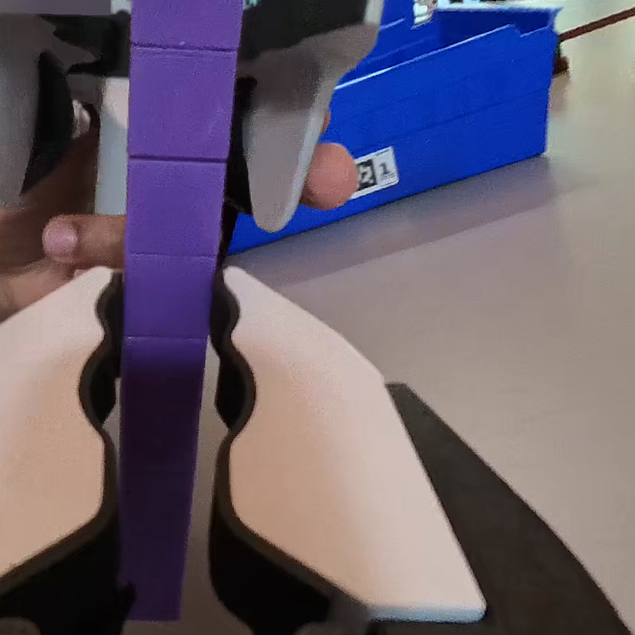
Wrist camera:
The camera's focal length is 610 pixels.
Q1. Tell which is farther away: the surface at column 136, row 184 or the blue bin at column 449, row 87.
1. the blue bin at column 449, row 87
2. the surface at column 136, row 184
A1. 1

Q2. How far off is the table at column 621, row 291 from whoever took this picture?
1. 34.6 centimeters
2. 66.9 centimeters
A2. 1

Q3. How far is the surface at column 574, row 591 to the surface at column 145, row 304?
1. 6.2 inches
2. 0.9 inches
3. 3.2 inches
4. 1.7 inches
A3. 3

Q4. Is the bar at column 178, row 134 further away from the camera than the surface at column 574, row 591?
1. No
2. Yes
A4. 2

